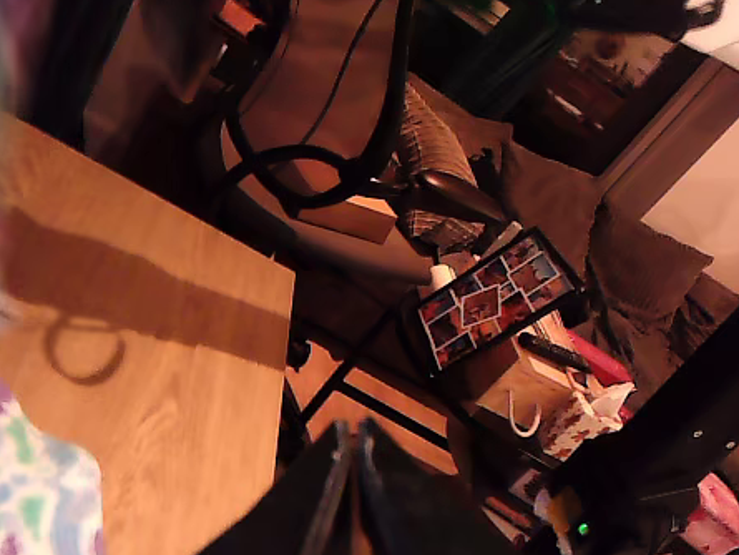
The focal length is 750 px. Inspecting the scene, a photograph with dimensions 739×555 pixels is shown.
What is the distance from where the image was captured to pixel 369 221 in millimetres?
1484

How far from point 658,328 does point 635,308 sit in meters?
0.14

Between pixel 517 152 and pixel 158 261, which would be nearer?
pixel 158 261

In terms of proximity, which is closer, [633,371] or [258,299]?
[258,299]

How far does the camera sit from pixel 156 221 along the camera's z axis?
2.280 feet

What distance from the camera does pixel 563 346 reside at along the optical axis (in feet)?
5.56

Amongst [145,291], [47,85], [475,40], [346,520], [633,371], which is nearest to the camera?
[346,520]

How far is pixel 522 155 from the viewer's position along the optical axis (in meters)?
2.80

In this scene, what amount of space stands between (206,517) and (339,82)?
3.419 ft

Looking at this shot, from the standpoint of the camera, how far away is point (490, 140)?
2.75 m

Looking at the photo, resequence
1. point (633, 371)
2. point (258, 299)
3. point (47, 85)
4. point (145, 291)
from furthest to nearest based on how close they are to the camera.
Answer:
1. point (633, 371)
2. point (47, 85)
3. point (258, 299)
4. point (145, 291)

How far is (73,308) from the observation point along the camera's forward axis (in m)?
0.54

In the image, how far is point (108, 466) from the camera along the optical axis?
0.45m

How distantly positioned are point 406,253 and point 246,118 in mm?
436

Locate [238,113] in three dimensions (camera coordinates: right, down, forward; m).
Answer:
(-0.265, -0.330, 1.505)

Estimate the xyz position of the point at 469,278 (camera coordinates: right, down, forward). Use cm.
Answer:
(21.5, 0.2, 163.7)

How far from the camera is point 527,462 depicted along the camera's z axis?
1576 mm

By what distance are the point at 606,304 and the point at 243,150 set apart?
6.378 feet

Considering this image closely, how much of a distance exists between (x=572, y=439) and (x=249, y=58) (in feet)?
3.32

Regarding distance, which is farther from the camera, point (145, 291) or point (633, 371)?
point (633, 371)

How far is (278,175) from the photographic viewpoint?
140.1cm

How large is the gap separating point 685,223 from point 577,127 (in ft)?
2.07

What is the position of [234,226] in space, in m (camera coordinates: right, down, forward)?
(-0.262, -0.099, 1.451)
